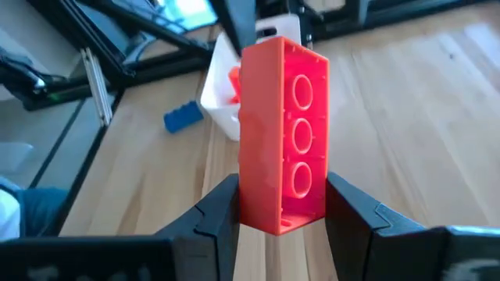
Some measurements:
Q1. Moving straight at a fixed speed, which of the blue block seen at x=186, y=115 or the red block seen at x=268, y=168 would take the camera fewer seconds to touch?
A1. The red block.

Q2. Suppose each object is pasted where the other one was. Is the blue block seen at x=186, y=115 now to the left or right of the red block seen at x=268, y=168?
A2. Right.

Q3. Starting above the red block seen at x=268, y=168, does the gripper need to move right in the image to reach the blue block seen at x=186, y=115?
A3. No.

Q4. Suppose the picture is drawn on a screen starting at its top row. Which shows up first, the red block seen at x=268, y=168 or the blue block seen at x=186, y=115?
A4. The blue block.

